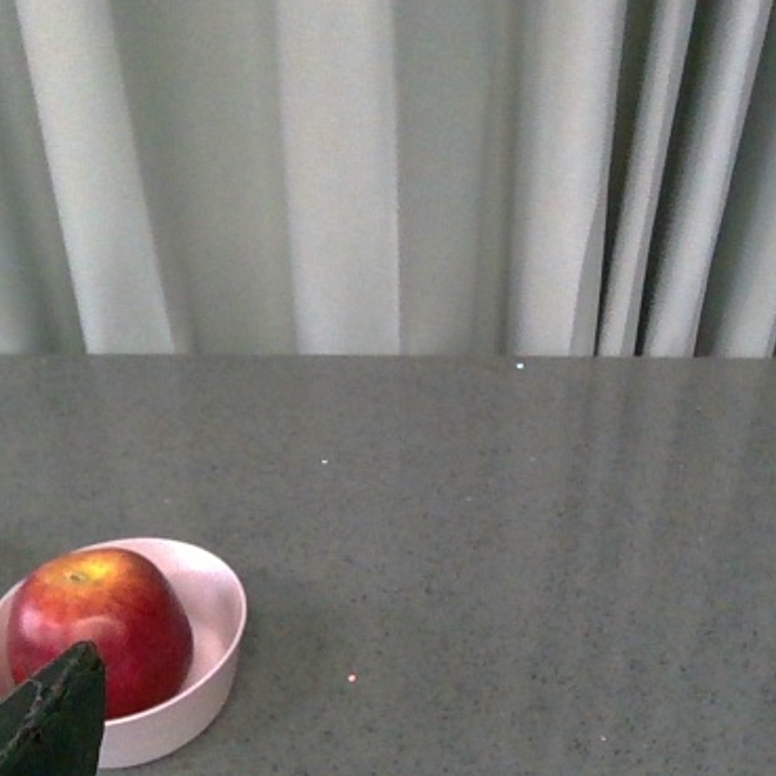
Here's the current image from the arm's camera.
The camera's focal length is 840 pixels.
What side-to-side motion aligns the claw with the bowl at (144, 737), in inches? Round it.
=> 4 in left, roughly.
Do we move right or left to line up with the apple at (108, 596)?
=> It's left for the apple at (108, 596).
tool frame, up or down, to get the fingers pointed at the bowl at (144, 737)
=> For pointing at the bowl at (144, 737), the required vertical shift in gripper coordinates is down.
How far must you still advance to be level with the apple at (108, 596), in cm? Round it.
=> The apple at (108, 596): 21 cm.
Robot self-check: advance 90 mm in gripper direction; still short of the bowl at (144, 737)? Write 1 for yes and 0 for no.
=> 1
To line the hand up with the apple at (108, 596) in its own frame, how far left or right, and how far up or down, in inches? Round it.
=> Move the gripper 5 in left and 6 in down.
